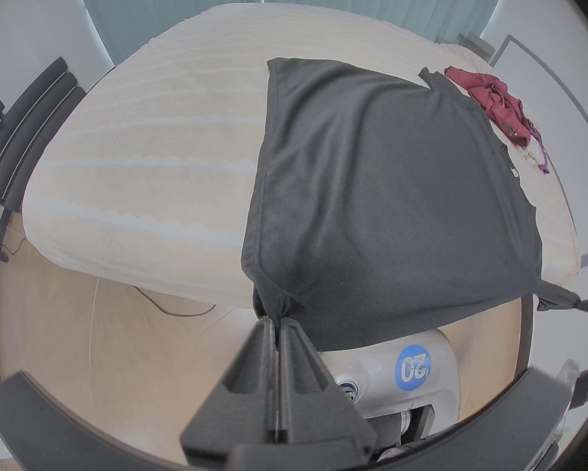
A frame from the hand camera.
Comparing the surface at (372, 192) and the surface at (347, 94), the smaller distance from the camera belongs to the surface at (372, 192).
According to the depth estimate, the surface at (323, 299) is 156 mm from the camera.
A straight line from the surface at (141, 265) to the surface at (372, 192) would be 262 mm long.
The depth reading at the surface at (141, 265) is 161 mm.
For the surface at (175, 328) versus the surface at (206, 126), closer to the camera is the surface at (206, 126).
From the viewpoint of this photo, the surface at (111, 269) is 171 mm away.
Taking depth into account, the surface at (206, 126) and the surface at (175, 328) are 592 mm apart.
